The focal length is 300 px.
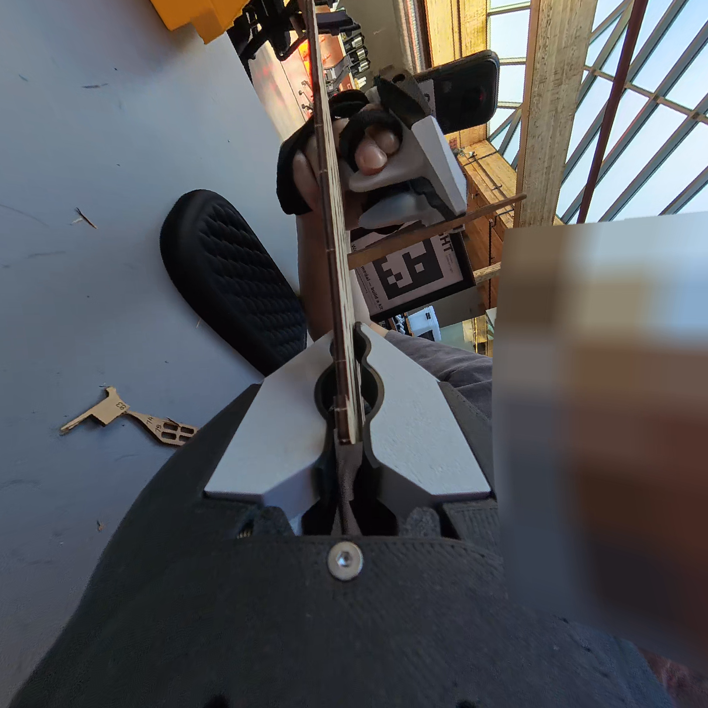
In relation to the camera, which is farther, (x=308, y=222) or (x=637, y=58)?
(x=637, y=58)

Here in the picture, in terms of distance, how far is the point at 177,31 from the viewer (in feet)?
0.97

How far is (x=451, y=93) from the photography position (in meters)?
0.24

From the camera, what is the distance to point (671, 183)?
4323mm

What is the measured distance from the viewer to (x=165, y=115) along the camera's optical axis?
24.0 centimetres

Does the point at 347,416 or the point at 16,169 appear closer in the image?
the point at 347,416

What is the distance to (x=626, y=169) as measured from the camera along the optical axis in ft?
16.27

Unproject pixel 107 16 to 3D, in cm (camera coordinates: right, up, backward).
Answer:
(-17.3, 23.7, -20.9)

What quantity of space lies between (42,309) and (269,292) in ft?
0.57

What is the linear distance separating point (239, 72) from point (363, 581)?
619 mm

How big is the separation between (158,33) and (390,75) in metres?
0.23

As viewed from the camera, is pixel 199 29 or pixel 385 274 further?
pixel 385 274

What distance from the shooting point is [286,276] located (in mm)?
389

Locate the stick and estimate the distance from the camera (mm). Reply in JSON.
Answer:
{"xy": [436, 229], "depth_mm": 162}

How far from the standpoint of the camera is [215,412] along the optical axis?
0.20 m

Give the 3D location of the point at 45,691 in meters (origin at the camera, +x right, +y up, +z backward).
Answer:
(-0.042, -0.046, -0.041)

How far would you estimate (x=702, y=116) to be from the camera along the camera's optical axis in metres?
3.92

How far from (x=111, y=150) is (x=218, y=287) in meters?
0.10

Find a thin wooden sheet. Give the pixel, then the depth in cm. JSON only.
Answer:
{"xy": [337, 245], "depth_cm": 9.2}

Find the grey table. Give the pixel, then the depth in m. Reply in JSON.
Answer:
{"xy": [96, 191], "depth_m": 0.162}
